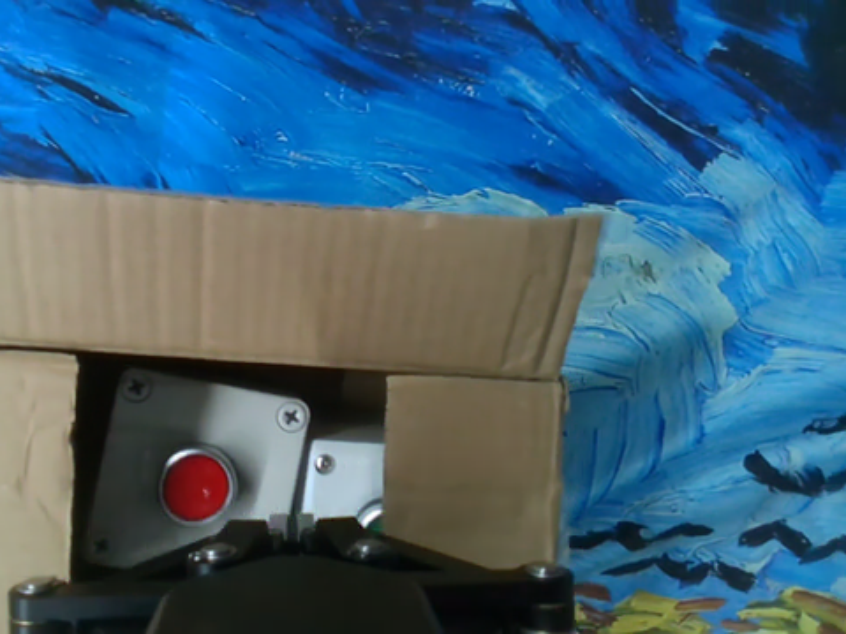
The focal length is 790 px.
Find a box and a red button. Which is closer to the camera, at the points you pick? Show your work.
Box: at (57, 273), depth ≈ 23.0 cm
Red button: at (198, 483), depth ≈ 28.8 cm
Comparison: 23.0 < 28.8
Closer to the camera: box
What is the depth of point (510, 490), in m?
0.25
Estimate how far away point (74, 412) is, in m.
0.25
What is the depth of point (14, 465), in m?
0.24
